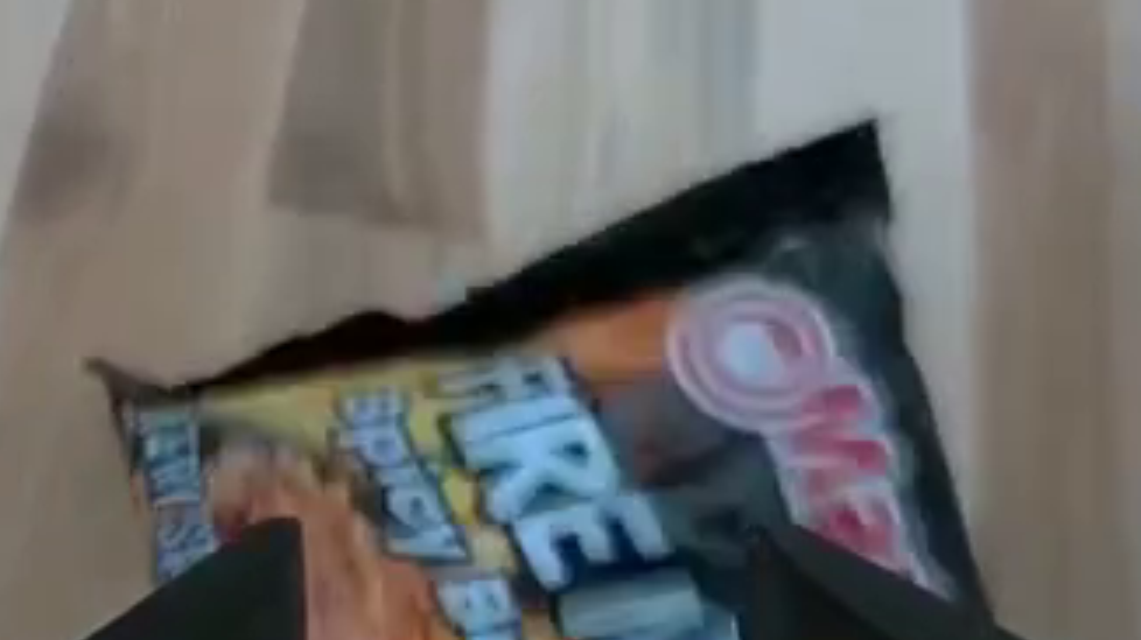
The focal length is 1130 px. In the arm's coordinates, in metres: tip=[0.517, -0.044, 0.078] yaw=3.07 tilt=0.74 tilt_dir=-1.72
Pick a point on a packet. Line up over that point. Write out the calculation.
Packet: pixel (554, 564)
Where the gripper would land: (484, 630)
Gap right in the picture ≈ 0.009 m
Gap up in the picture ≈ 0.008 m
Picture right, in the arm's axes = (cos(yaw), sin(yaw)) = (cos(3.07), sin(3.07)) = (-0.997, 0.072)
Picture up, in the arm's axes = (-sin(yaw), cos(yaw)) = (-0.072, -0.997)
Move = gap right × picture right + gap up × picture up = 0.009 × (-0.997, 0.072) + 0.008 × (-0.072, -0.997) = (-0.010, -0.007) m
Target = tip + move = (0.517, -0.044) + (-0.010, -0.007) = (0.507, -0.051) m
Length of the move = √((-0.010)² + (-0.007)²) = 0.012 m
Lined up already (within 0.02 m)? 0.012 < 0.02, so yes
